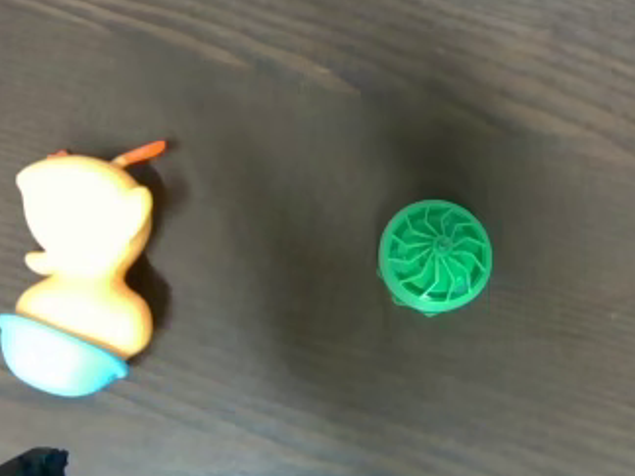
Question: If you reflected this image in a mirror held along its bottom edge, would the reflection show the yellow toy at (75,330) to the left or right of the green round toy at (436,245)?
Answer: left

Question: Which way, left or right in the camera's view, would the green round toy at (436,245) move if kicked on the side turned away from the yellow toy at (75,330)?
Answer: left

Question: If you scatter-plot the objects' pixel coordinates on matplotlib's default y-up axes without inverting them, which of the yellow toy at (75,330) or the green round toy at (436,245) is plotted higher?
Answer: the yellow toy

